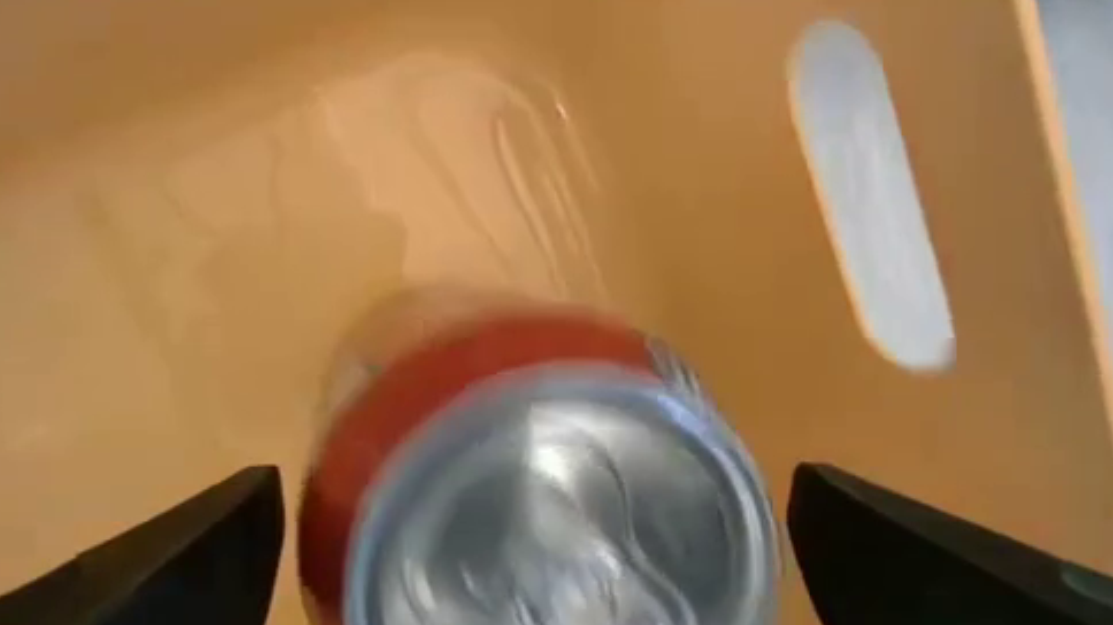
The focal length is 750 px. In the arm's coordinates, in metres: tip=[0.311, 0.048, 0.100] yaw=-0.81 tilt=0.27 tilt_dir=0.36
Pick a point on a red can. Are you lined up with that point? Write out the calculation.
Red can: pixel (534, 554)
Where the gripper would land: (550, 514)
Offset right in the image ≈ -0.004 m
Offset up in the image ≈ -0.002 m
Image right, in the arm's axes = (cos(yaw), sin(yaw)) = (cos(-0.81), sin(-0.81)) = (0.689, -0.724)
Image up, in the arm's axes = (-sin(yaw), cos(yaw)) = (0.724, 0.689)
Move = offset right × image right + offset up × image up = -0.004 × (0.689, -0.724) + (-0.002) × (0.724, 0.689) = (-0.004, 0.002) m
New position = tip + move = (0.311, 0.048) + (-0.004, 0.002) = (0.307, 0.050) m
Distance to move = √((-0.004)² + 0.002²) = 0.004 m
Lined up (within 0.02 m)? 0.004 < 0.02, so yes
